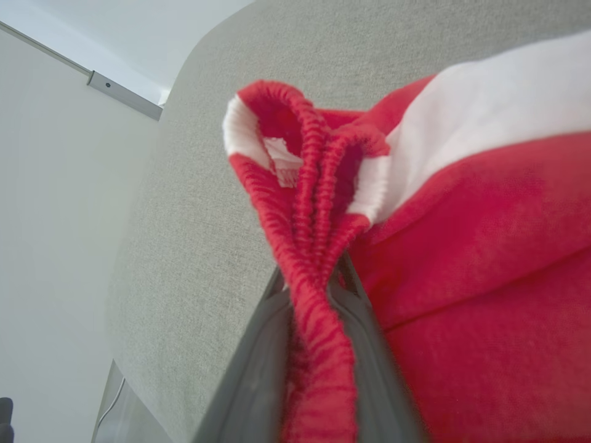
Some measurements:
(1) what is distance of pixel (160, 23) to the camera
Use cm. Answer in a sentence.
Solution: The distance between the lens and pixel (160, 23) is 67.8 centimetres.
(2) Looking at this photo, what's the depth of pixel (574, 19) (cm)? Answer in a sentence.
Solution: Pixel (574, 19) has a depth from the camera of 11.7 centimetres.
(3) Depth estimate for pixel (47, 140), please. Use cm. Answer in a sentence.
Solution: In camera coordinates, pixel (47, 140) has a depth of 78.4 centimetres.
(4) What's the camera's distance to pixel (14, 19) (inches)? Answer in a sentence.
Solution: Looking through the camera, pixel (14, 19) is about 28.8 inches away.
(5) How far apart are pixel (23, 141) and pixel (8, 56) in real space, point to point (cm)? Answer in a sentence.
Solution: The vector from pixel (23, 141) to pixel (8, 56) has a length of 19.3 centimetres.
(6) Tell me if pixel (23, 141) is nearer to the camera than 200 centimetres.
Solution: yes
